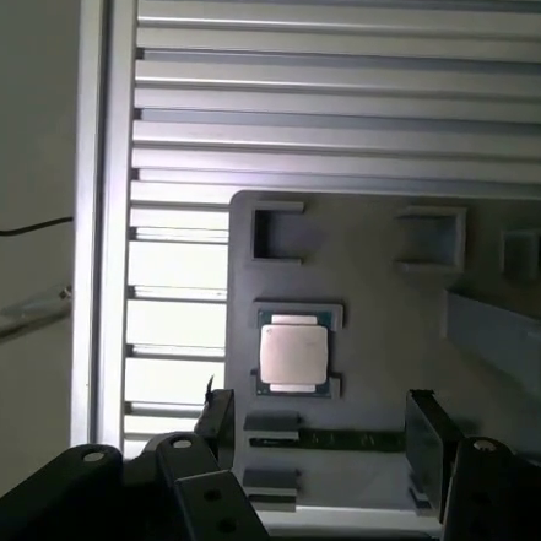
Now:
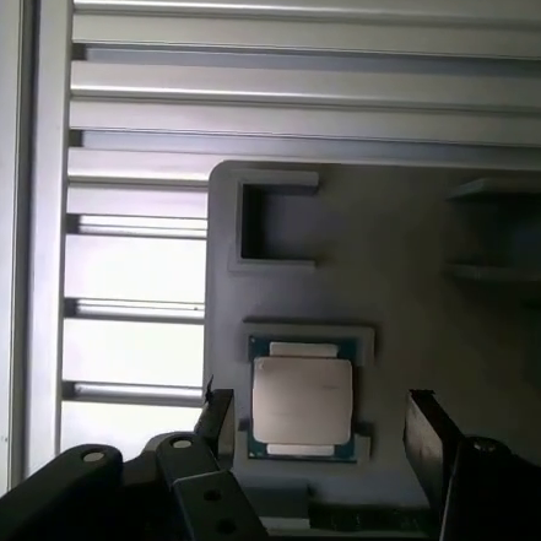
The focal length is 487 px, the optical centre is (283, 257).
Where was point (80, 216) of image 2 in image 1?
[138, 228]
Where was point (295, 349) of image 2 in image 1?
[288, 319]
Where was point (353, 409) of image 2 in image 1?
[328, 360]
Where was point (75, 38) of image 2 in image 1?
[136, 105]
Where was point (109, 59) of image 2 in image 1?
[160, 119]
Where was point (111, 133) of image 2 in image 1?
[161, 170]
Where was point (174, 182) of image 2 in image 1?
[205, 204]
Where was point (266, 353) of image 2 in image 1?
[269, 322]
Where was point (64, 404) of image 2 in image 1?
[127, 360]
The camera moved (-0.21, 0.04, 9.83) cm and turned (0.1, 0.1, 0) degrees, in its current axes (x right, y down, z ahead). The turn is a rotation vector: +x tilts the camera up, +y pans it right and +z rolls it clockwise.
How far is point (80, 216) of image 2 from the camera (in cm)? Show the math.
In image 1: (138, 228)
Lens distortion: small
With the camera's turn undone = (138, 228) rotated by (-0.1, -0.1, 0) degrees = (137, 229)
Parallax in x = 137 − 80 = 57 px
Pixels from centre = 137 − 283 = -146 px
Depth = (focal length × move right − pixels from centre × move ahead) ÷ parallax = (487 × (-0.21) − (-146) × 9.83) ÷ 57 = (-102.27 − (-1435.18)) ÷ 57 = 1332.91 ÷ 57 = 23.4 cm
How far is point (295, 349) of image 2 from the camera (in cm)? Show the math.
In image 1: (288, 319)
Lens distortion: small
With the camera's turn undone = (288, 319) rotated by (-0.1, -0.1, 0) degrees = (287, 320)
Parallax in y = 320 − 349 = -29 px
Pixels from centre = 320 − 257 = 63 px
Depth = (focal length × move down − pixels from centre × move ahead) ÷ parallax = (487 × 0.04 − 63 × 9.83) ÷ (-29) = (19.48 − 619.29) ÷ (-29) = -599.81 ÷ (-29) = 20.7 cm
